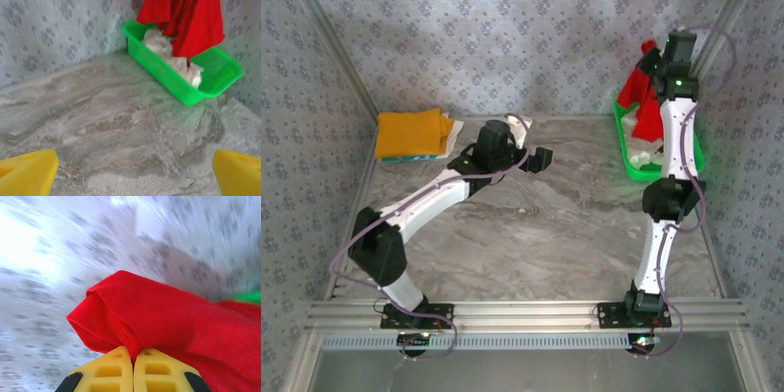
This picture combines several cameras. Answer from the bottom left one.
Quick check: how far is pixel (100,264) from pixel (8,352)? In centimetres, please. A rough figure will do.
26
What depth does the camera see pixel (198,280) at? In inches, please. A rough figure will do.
11
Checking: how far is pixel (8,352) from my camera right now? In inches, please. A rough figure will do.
12
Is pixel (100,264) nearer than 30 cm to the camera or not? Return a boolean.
True
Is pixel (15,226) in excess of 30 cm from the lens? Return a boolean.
False
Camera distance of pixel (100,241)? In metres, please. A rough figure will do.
0.20
